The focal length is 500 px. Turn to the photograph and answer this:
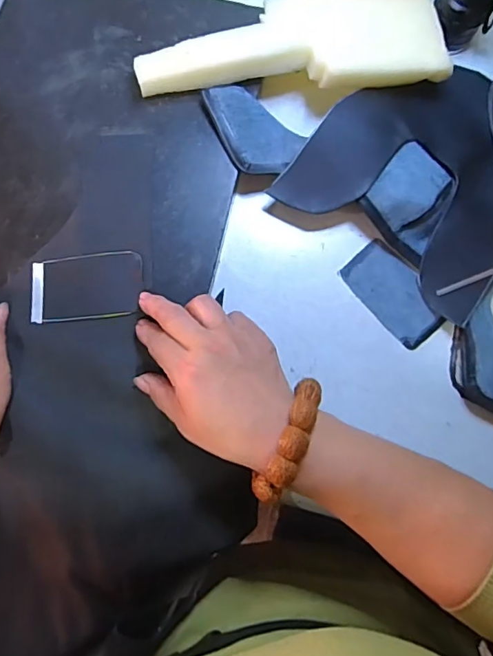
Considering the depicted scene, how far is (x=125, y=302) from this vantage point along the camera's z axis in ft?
1.262

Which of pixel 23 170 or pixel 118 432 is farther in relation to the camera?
pixel 23 170

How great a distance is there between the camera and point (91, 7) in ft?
1.370

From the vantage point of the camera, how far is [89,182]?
0.399 m

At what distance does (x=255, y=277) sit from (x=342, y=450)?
15.9cm

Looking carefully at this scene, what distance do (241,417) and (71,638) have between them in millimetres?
243

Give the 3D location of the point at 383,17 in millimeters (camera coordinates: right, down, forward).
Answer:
(117, -266, 400)

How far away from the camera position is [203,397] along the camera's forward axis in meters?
0.321

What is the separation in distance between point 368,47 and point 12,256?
13.42 inches

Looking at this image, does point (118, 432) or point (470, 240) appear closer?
point (118, 432)

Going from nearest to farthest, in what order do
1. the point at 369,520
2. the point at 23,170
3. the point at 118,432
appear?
1. the point at 369,520
2. the point at 118,432
3. the point at 23,170

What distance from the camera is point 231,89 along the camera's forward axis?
402 millimetres

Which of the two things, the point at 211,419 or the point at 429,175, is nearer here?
the point at 211,419

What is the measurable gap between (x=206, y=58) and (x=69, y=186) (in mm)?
157

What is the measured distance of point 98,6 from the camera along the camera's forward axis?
0.419 m

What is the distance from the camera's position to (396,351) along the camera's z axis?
415mm

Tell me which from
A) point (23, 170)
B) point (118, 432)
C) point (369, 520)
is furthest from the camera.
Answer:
point (23, 170)

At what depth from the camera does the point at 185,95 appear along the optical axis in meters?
0.408

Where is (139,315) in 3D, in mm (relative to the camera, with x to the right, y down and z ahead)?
(-83, -12, 385)

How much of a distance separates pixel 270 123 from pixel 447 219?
0.549 ft

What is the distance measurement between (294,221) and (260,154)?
0.064 m

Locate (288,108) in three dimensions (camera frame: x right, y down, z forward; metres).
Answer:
(0.038, -0.203, 0.437)

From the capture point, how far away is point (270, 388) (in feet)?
1.105
